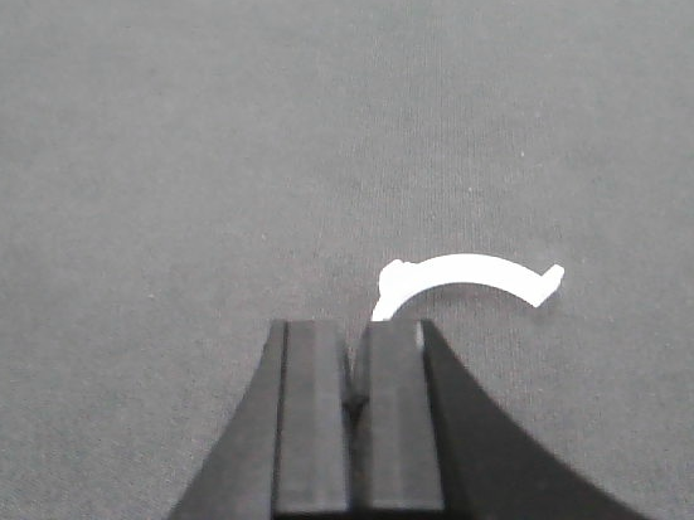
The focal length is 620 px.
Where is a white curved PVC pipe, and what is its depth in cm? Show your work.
Pixel: (401, 280)
Edge pixels: (379, 291), (564, 274)
Size in pixels = √((564 − 379)² + (291 − 274)²) = 186 px
Actual size ≈ 11.4 cm
Distance from the camera = focal length × actual size ÷ size in pixels = 620 × 11.4 ÷ 186 = 38.0 cm
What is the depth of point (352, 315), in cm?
37.2
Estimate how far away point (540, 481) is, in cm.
7.4
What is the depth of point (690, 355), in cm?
34.7
